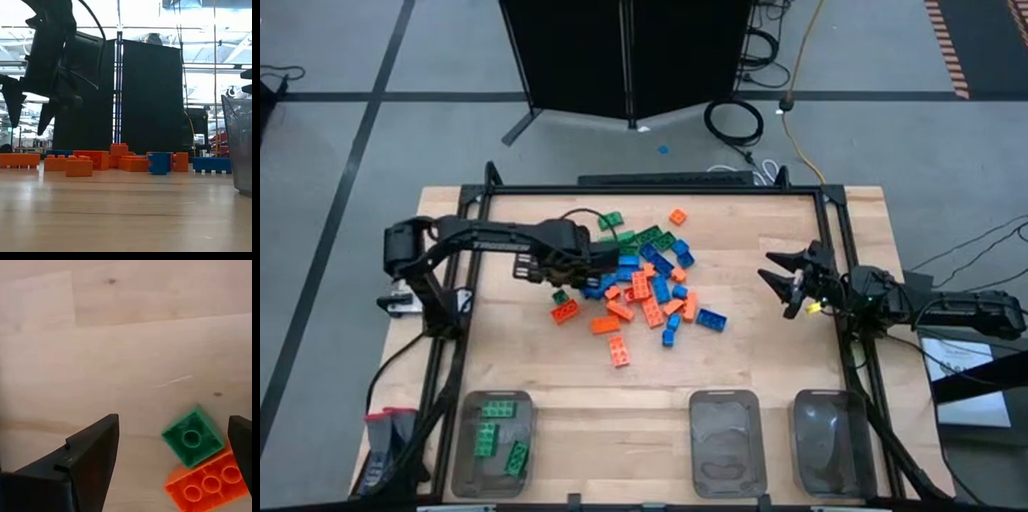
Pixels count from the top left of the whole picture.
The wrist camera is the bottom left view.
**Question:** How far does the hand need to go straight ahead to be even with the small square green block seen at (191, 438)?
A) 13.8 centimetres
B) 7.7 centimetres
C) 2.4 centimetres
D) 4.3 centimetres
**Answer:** D) 4.3 centimetres

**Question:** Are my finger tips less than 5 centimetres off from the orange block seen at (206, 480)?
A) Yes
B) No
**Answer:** B) No

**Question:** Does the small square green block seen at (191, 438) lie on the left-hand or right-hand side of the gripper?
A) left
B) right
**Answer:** B) right

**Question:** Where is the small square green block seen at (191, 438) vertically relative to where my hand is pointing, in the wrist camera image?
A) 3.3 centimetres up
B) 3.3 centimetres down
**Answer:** B) 3.3 centimetres down

